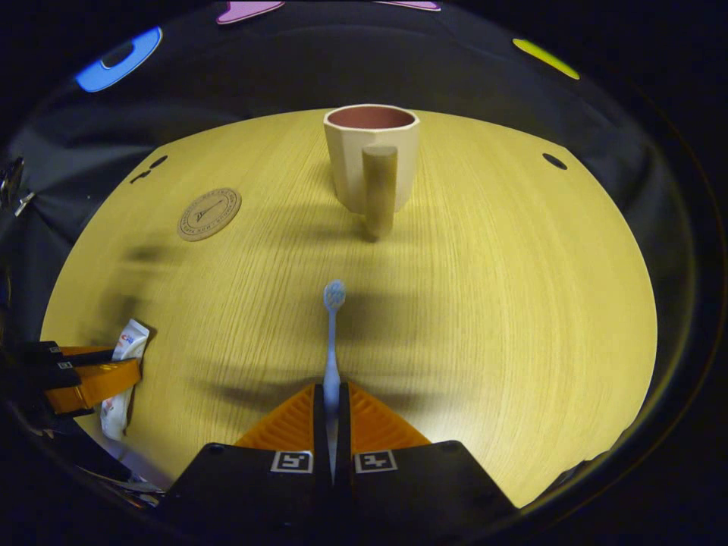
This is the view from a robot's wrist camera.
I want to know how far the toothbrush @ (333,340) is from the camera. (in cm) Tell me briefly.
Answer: Roughly 16.3 centimetres from the viewpoint.
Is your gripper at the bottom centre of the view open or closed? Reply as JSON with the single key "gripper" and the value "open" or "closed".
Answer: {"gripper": "closed"}
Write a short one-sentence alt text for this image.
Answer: A robot gripper holds a toothbrush in front of a cream-coloured mug on a wooden table.
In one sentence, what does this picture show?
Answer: A gripper with orange and black fingers holds a light-blue toothbrush over a wooden table with a mug and a round coaster, while another gripper at the left is by a tube that looks like toothpaste.
